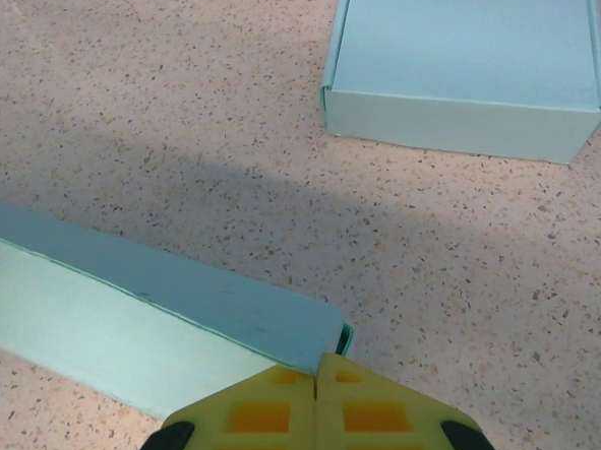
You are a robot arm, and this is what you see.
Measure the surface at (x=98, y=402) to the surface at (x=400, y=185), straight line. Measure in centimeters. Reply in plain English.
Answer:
20.8 cm
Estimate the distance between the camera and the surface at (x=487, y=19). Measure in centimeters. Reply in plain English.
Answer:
Roughly 23.2 cm from the viewpoint.
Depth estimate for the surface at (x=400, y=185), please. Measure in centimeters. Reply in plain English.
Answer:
The surface at (x=400, y=185) sits about 24.2 cm away.
